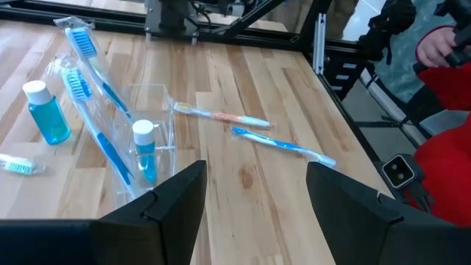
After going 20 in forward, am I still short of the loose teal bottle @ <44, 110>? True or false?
false
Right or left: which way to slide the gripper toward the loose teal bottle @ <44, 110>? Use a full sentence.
To line up with the loose teal bottle @ <44, 110>, the gripper must shift left.
